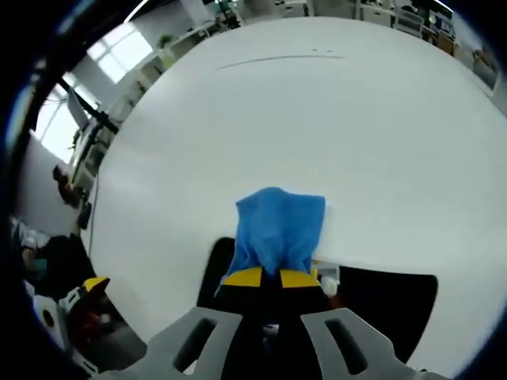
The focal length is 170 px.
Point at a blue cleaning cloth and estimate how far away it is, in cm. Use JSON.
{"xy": [280, 222], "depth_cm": 11.4}
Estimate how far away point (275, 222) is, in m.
0.112
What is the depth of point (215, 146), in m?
0.211
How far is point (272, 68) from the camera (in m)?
0.257
